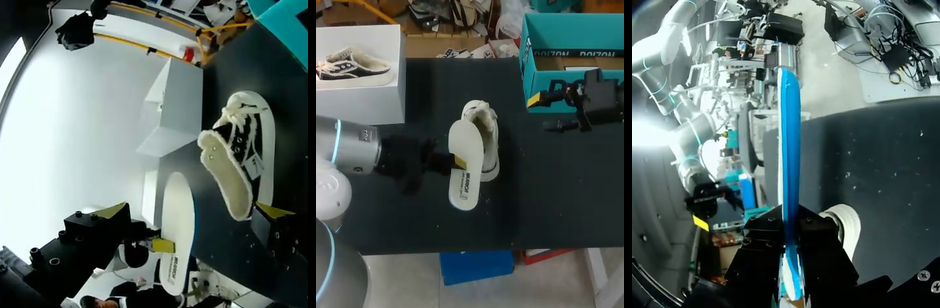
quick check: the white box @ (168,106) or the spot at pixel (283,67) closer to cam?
The spot at pixel (283,67)

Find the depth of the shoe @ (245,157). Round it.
0.23 metres

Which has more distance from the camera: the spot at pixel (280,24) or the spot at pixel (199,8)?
The spot at pixel (199,8)

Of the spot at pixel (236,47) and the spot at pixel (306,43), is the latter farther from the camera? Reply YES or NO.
NO

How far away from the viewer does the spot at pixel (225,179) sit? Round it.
0.28 metres

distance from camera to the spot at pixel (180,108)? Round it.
0.50 metres

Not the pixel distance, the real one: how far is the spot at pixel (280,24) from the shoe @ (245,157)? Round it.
0.20 metres

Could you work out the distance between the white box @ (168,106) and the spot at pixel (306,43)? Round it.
0.41 metres

